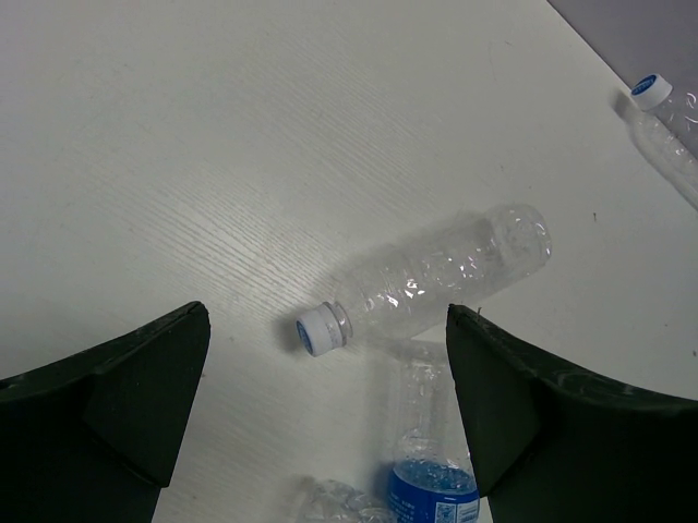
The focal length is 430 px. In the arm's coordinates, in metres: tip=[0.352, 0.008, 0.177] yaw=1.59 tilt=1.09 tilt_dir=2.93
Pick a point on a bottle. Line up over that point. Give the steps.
Bottle: at (396, 294)
Going straight down, the gripper lands at: (239, 324)
Offset right in the picture ~ 0.096 m
Offset up in the picture ~ 0.021 m
Picture right, in the arm's axes = (cos(yaw), sin(yaw)) = (cos(1.59), sin(1.59)) = (-0.019, 1.000)
Picture up, in the arm's axes = (-sin(yaw), cos(yaw)) = (-1.000, -0.019)
Move = offset right * picture right + offset up * picture up = 0.096 * (-0.019, 1.000) + 0.021 * (-1.000, -0.019) = (-0.023, 0.096) m
New position = tip + move = (0.352, 0.008) + (-0.023, 0.096) = (0.329, 0.104) m
Distance to move = sqrt((-0.023)**2 + 0.096**2) = 0.099 m
Lined up already (within 0.02 m)? 0.099 >= 0.02, so no
